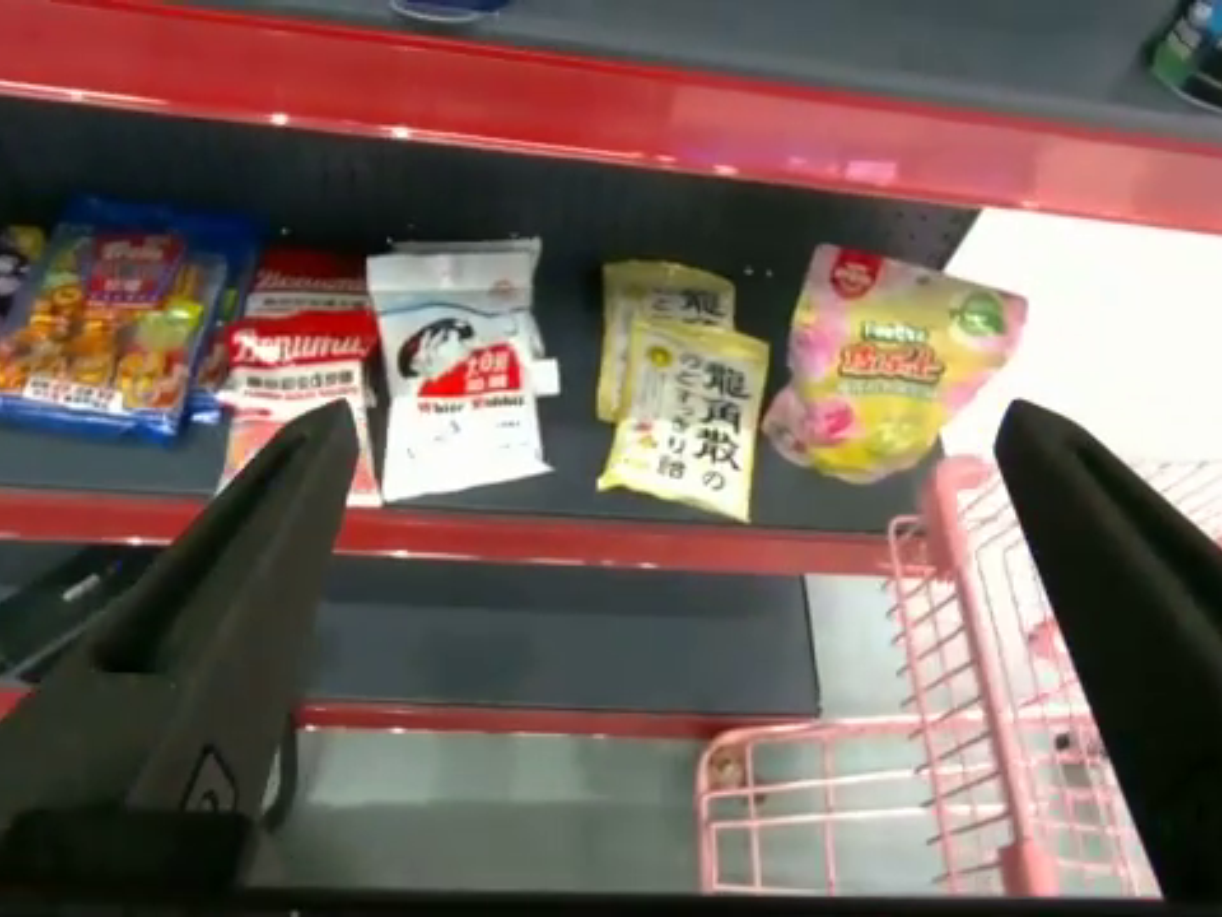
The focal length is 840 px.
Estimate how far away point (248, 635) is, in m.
0.088
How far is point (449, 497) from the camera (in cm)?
70.4
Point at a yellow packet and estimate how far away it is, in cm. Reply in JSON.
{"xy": [698, 368], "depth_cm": 77.9}
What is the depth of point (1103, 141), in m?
0.382
